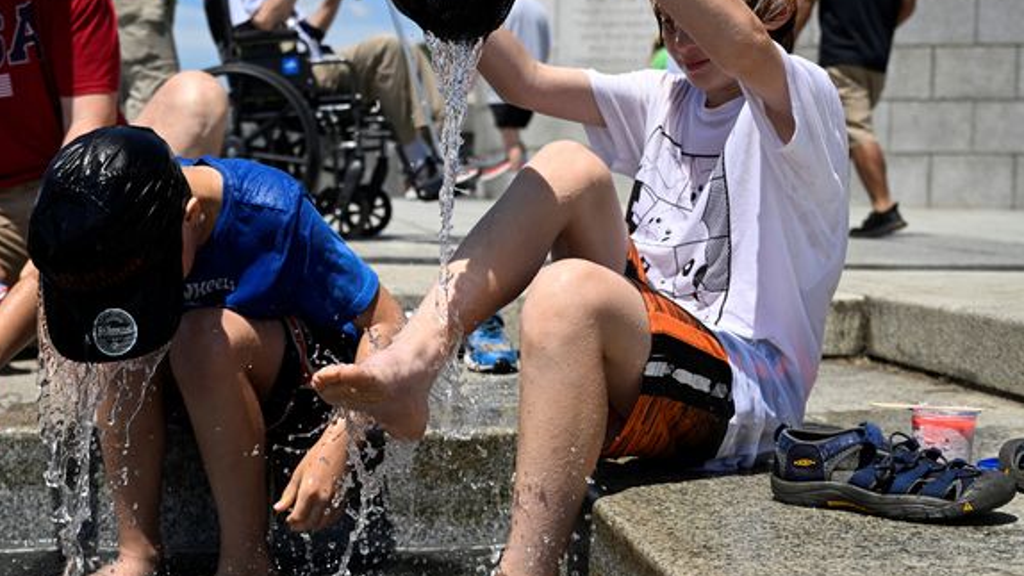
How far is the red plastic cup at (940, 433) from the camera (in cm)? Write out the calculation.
Edge pixels: (911, 432), (976, 432)
True span ≈ 11.3 cm
Apparent span = 976 − 911 = 65 px
Focal length ≈ 1450 px
Distance from the camera = focal length × true span / apparent span = 1450 × 11.3 / 65 = 252.1 cm
